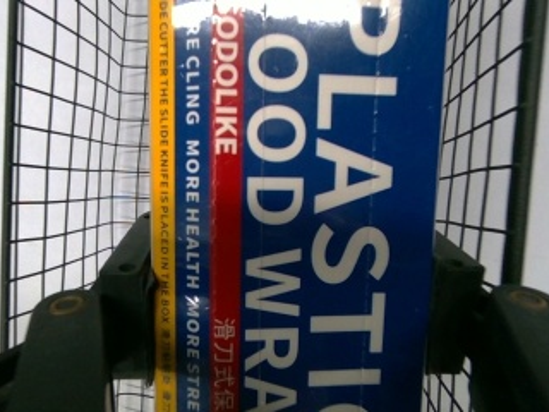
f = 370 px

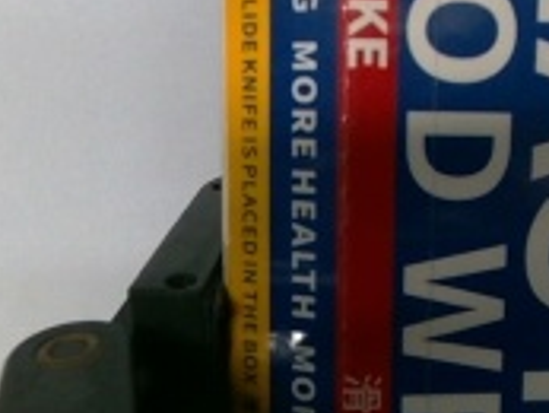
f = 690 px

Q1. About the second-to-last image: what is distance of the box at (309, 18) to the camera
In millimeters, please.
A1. The box at (309, 18) sits about 63 mm away.

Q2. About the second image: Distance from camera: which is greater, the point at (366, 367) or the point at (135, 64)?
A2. My answer is the point at (135, 64).

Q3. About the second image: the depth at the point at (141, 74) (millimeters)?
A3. The depth is 122 mm.

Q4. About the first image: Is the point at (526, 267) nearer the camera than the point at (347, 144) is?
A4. No.

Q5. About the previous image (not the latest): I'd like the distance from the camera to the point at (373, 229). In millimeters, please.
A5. About 70 mm from the camera.

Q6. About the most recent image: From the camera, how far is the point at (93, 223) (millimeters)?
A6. About 127 mm from the camera.

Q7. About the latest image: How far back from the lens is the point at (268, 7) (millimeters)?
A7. Its depth is about 54 mm.

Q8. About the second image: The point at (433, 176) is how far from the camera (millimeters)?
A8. 54 mm or so.

